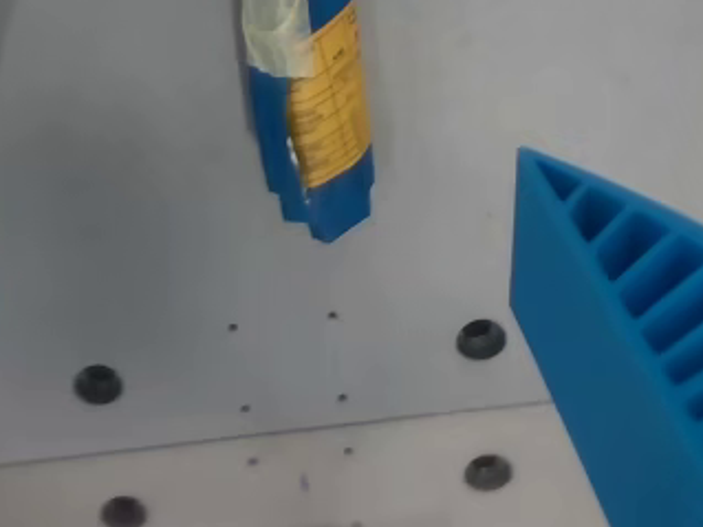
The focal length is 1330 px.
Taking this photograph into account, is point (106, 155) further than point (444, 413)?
No

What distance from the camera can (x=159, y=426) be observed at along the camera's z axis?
1.636 feet

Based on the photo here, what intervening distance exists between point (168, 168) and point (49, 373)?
0.095 meters

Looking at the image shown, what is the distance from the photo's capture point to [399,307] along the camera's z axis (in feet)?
1.580

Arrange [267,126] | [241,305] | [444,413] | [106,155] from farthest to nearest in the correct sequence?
[444,413], [241,305], [106,155], [267,126]

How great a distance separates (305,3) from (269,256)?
10.9 cm

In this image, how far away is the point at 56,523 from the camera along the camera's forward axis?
518mm

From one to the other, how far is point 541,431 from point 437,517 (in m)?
0.055

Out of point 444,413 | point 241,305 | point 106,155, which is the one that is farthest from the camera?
point 444,413

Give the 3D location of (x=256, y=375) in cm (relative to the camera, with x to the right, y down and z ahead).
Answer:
(-3.5, 4.1, 49.1)

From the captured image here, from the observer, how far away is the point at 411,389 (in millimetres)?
500

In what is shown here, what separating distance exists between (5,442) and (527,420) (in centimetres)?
19.6

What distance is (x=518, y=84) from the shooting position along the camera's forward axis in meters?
0.442

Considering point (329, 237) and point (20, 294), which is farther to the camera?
point (20, 294)

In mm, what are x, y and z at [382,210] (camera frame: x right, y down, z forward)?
(11, -18, 461)

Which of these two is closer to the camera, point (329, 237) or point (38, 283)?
point (329, 237)

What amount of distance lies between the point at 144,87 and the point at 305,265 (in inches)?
3.45

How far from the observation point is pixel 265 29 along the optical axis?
39.3 cm

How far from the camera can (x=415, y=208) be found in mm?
462

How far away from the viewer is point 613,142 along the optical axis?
456 millimetres

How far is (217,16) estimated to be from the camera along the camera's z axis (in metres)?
0.420

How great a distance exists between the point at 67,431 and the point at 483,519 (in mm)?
166

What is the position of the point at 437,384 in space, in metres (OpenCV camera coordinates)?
(0.031, 0.045, 0.500)
